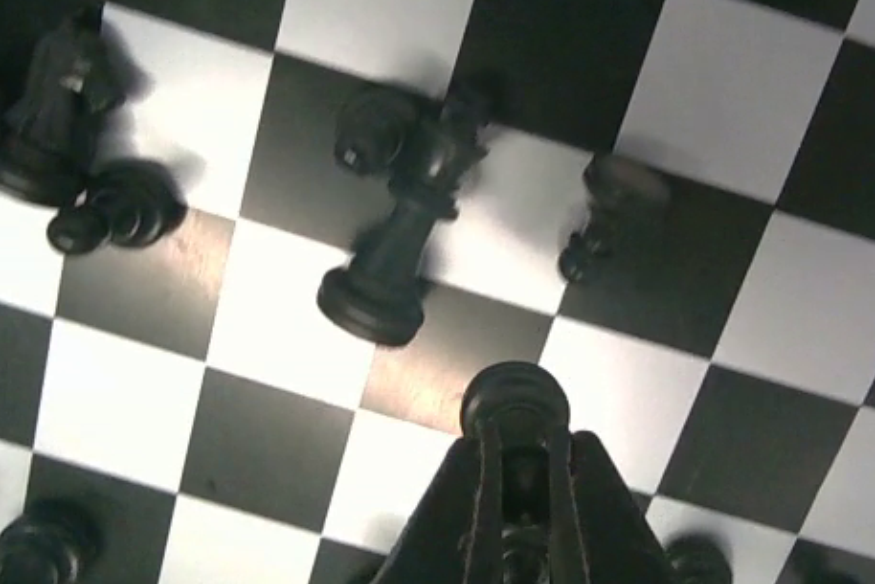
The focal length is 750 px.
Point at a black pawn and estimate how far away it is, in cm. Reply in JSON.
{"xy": [133, 207], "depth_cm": 13.3}
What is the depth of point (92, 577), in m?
0.163
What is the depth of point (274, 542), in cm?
15.9
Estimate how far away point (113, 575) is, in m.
0.163
